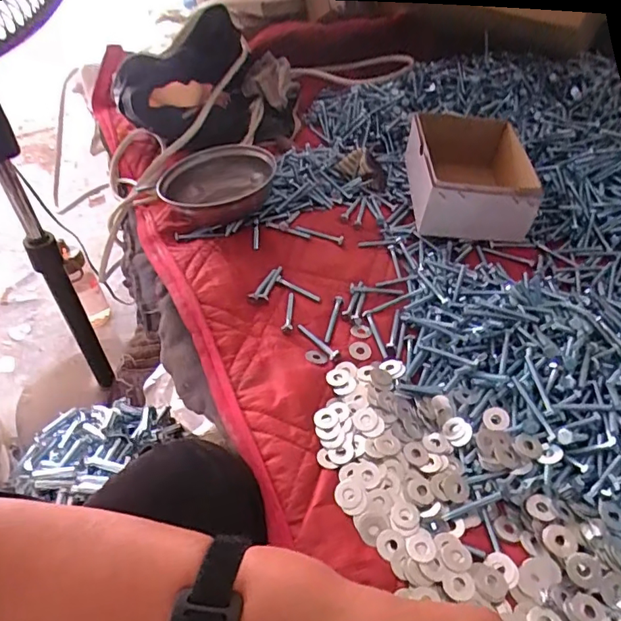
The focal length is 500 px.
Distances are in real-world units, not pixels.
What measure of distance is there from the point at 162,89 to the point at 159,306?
27.2 cm

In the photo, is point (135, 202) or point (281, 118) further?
point (281, 118)

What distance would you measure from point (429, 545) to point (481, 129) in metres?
0.52

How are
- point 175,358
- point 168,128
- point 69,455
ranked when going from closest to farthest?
point 175,358 < point 69,455 < point 168,128

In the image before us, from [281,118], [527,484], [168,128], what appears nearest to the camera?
[527,484]

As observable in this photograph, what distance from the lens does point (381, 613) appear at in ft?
0.83

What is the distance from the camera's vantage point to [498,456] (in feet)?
1.33

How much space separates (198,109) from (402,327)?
0.40 metres

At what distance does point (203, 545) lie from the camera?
0.29m

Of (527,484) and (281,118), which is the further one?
(281,118)

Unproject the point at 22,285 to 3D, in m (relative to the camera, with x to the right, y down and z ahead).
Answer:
(-0.662, -0.057, 1.156)

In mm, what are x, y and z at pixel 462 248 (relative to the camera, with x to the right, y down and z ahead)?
(183, -75, 607)

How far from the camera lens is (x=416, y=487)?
0.40 metres

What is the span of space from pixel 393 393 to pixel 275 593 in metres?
0.22

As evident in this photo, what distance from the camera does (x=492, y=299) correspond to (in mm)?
502

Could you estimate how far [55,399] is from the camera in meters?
0.98

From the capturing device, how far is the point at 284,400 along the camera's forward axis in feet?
1.45

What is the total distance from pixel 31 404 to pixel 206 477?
77.6 centimetres

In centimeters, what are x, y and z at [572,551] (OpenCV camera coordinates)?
(18.5, 17.0, 35.5)

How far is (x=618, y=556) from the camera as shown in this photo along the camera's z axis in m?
0.35

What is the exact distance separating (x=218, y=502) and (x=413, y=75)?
71.1 centimetres

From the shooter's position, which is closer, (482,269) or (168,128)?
(482,269)

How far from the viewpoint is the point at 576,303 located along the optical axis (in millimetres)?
497
